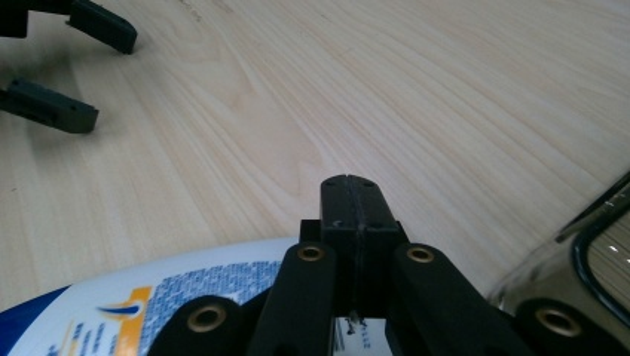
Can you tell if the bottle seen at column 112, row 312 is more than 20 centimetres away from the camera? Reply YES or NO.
NO
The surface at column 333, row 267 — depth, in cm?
6.6 centimetres
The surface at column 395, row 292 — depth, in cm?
7.0 centimetres
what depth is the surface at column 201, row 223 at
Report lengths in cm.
17.0 centimetres
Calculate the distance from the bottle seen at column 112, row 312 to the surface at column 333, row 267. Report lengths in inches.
4.1 inches
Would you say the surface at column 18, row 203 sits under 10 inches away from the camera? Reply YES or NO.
YES
